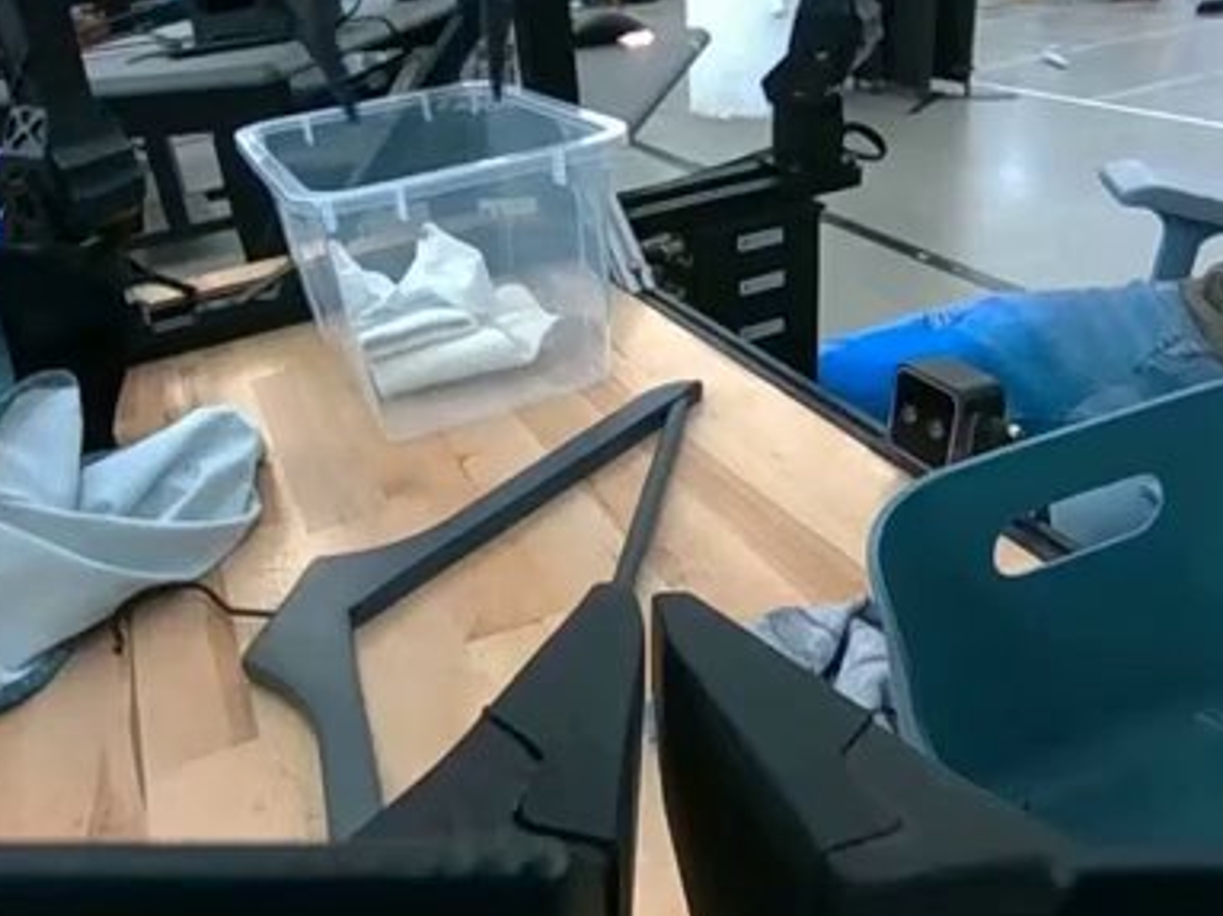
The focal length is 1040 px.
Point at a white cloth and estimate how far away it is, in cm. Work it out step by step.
Location: (39, 534)
Edges: (9, 411), (133, 593)
Span in the image = √((133 - 9)² + (593 - 411)²) = 220 px
Actual span ≈ 10.2 cm
Depth = focal length × actual span / span in the image = 1040 × 10.2 / 220 = 48.2 cm
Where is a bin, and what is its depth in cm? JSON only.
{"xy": [451, 215], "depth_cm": 54.3}
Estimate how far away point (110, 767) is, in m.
0.403
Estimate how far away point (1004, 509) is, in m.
0.306
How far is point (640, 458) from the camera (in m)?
0.558
